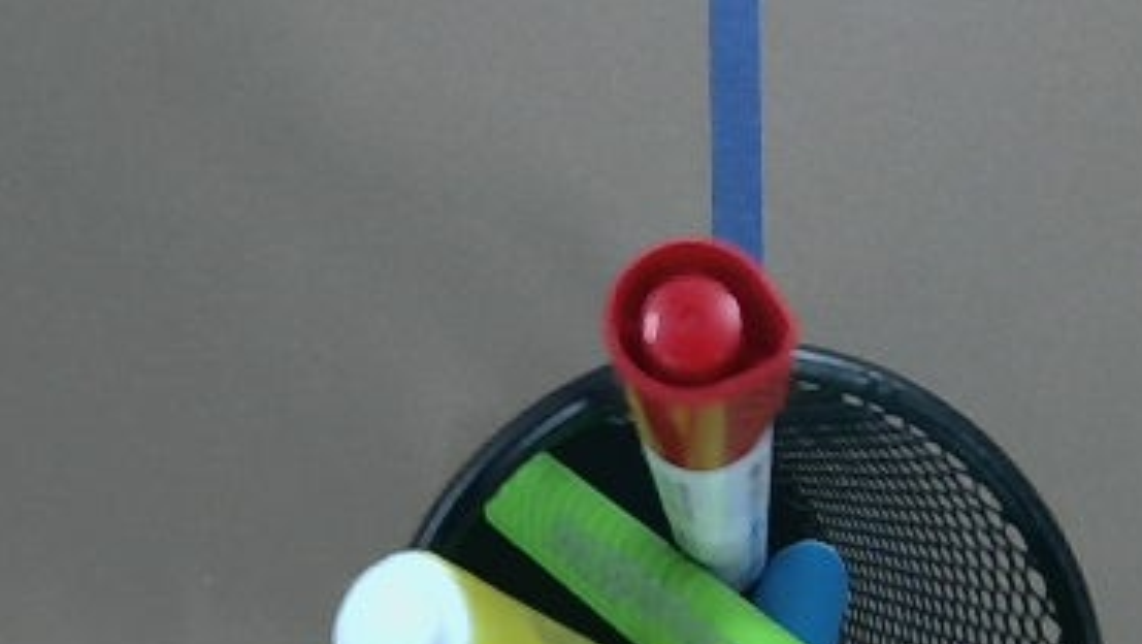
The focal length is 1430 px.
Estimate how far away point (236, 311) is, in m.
0.26
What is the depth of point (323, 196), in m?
0.26
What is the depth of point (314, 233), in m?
0.26
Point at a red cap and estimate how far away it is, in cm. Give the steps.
Pixel: (697, 320)
Edge pixels: (626, 388), (786, 308)
Span in the image = √((786 − 626)² + (388 − 308)²) = 179 px
True span ≈ 1.6 cm
Distance from the camera = focal length × true span ÷ span in the image = 1430 × 1.6 ÷ 179 = 12.8 cm
